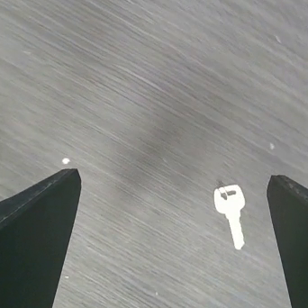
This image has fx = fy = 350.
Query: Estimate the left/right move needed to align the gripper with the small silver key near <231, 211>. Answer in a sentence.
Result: The left/right gap between the gripper fingers and the small silver key near <231, 211> measures 4.7 cm to the right.
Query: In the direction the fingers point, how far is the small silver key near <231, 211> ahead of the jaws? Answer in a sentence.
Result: The along-axis distance from the fingertips to the small silver key near <231, 211> works out to 6.2 cm.
